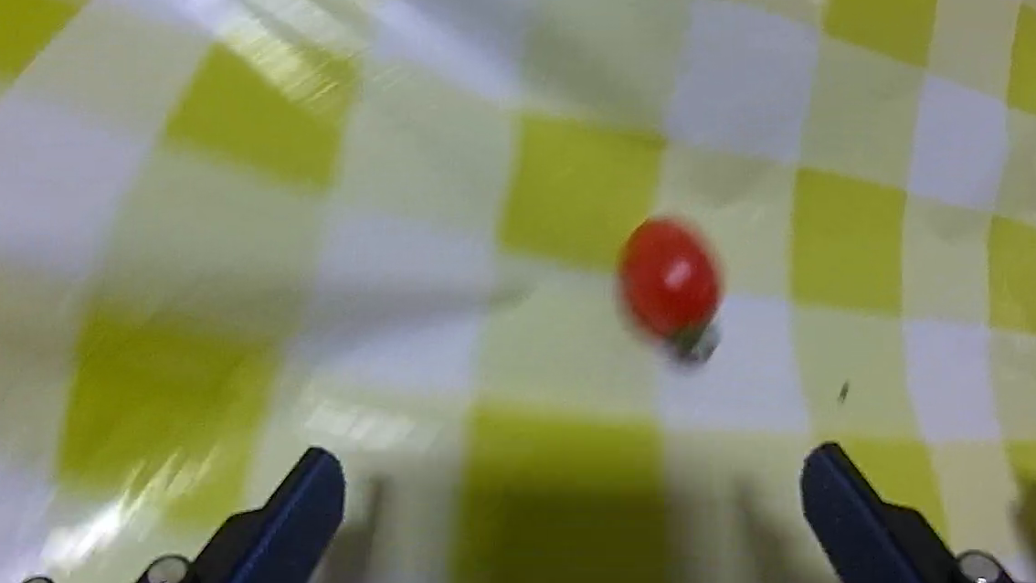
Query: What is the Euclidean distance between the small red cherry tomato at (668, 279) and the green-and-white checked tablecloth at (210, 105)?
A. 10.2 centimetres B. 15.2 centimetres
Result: B
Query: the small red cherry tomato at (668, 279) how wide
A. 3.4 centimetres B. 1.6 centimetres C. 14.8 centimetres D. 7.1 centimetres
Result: A
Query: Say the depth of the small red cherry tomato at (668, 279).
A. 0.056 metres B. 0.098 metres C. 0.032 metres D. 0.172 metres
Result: D
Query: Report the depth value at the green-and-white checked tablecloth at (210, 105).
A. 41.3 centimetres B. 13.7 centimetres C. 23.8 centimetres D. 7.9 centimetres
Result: B
